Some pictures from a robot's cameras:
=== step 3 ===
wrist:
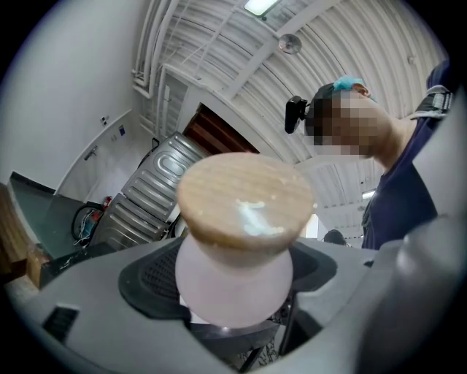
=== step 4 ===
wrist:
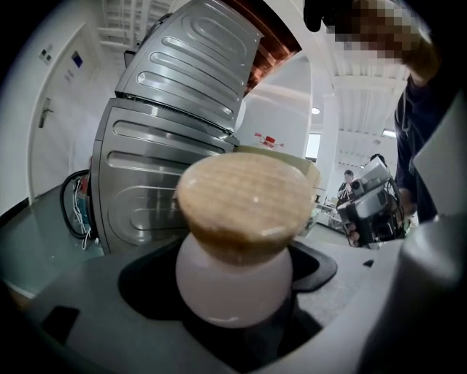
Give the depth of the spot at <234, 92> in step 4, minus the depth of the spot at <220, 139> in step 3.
-1.44 m
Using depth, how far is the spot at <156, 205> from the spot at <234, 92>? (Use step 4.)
0.56 m
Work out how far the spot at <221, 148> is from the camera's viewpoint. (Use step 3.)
1.90 m
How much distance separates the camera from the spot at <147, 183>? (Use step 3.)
0.82 m
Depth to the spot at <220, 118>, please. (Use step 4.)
0.41 m
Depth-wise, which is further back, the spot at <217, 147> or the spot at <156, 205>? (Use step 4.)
the spot at <217, 147>
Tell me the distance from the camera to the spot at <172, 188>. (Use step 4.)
0.37 m
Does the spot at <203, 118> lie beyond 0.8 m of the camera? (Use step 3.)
yes
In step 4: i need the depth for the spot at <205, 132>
0.39 m
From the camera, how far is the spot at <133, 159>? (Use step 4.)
0.27 m
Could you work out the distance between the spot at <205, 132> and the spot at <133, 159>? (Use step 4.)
0.26 m
